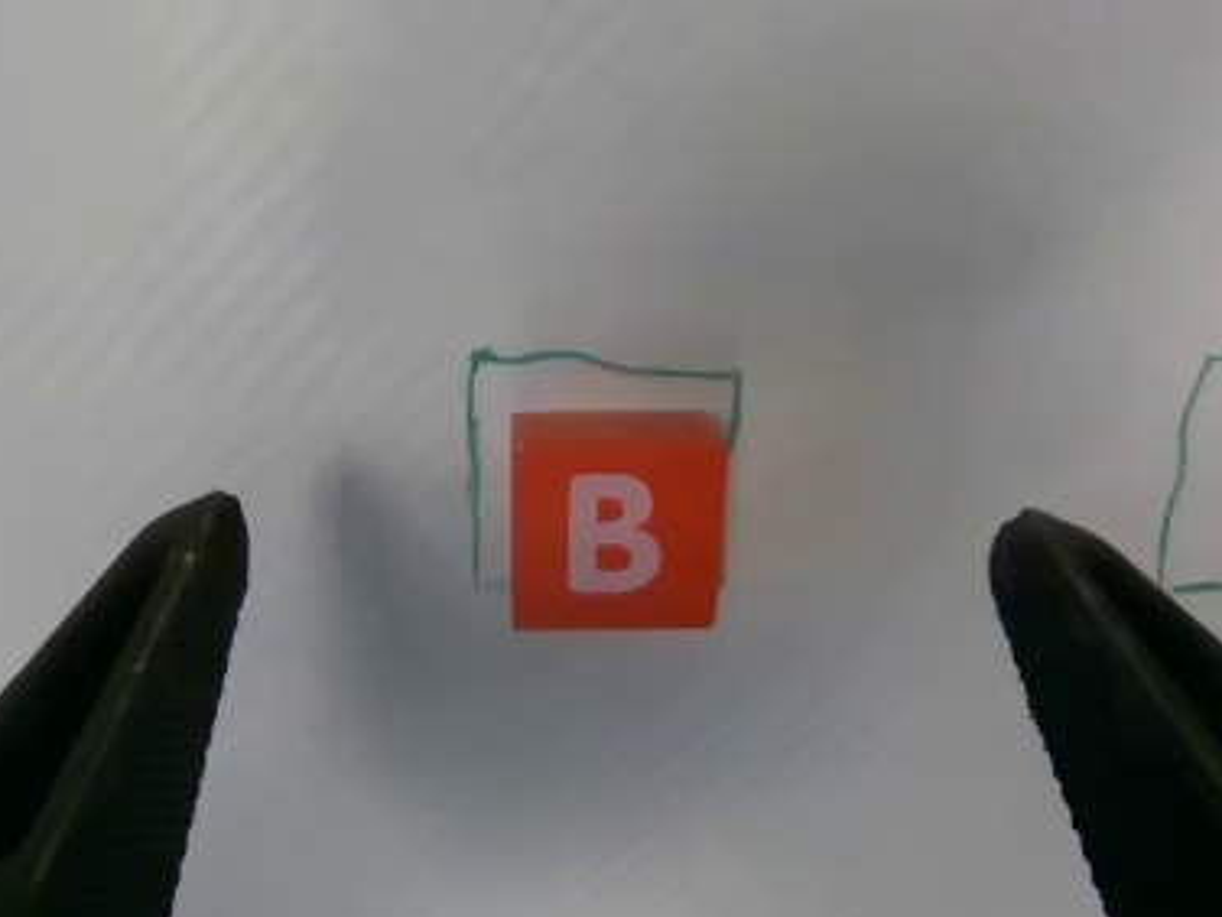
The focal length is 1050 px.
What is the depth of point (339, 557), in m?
0.164
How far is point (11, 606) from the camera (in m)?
0.165
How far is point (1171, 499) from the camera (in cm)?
16.4
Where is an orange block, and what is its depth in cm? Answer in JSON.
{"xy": [619, 469], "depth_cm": 14.4}
